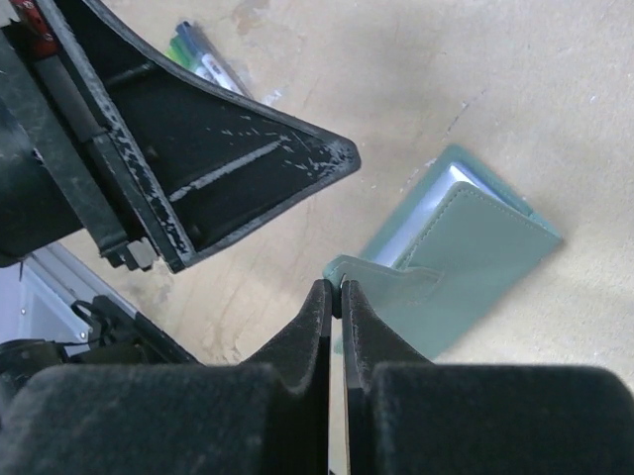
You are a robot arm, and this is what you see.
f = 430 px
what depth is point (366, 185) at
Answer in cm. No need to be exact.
About 28cm from the camera.
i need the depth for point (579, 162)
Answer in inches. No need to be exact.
The camera is 8in from point (579, 162).
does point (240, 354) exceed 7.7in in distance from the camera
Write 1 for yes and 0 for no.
1
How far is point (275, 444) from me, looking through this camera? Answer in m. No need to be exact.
0.04m.
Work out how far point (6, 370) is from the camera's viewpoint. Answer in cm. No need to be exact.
The depth is 34cm.
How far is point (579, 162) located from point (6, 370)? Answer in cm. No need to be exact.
~42cm
